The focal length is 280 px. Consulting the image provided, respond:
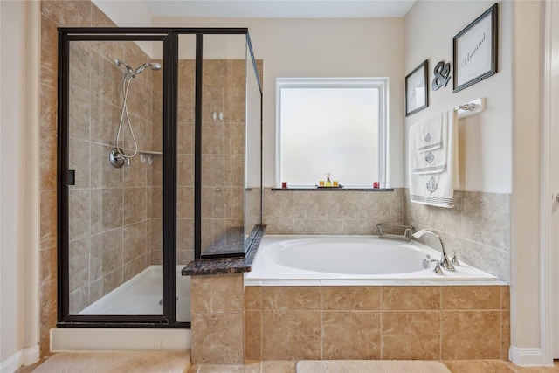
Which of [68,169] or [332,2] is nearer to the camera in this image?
[68,169]

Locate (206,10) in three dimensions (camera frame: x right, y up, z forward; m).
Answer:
(-0.65, 1.58, 2.54)

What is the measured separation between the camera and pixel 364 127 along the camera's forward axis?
9.03 ft

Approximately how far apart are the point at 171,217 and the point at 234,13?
2.01 metres

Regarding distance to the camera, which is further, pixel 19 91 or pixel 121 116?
pixel 121 116

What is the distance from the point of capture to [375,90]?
107 inches

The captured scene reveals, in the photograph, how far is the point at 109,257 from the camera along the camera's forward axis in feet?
5.88

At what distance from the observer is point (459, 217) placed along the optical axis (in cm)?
183

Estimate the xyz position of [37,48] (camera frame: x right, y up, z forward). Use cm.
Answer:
(-127, 73, 149)

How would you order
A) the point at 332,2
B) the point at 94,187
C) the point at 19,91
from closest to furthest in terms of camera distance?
the point at 19,91 < the point at 94,187 < the point at 332,2

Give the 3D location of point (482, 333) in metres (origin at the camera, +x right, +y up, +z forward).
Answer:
(1.06, -0.77, 1.48)

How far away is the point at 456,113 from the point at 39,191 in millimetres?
2467

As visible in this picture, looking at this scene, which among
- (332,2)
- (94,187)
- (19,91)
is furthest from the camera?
(332,2)

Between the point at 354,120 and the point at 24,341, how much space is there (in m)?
2.82

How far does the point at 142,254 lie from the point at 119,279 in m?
0.23

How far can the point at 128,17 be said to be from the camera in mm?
2242

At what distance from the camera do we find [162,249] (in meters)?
1.63

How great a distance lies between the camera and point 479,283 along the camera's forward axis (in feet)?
4.91

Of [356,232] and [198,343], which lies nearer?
[198,343]

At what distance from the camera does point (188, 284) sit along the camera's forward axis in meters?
1.62

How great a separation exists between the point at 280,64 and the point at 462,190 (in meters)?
1.84

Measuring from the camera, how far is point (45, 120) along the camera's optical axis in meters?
1.55

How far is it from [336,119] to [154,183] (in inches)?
71.1
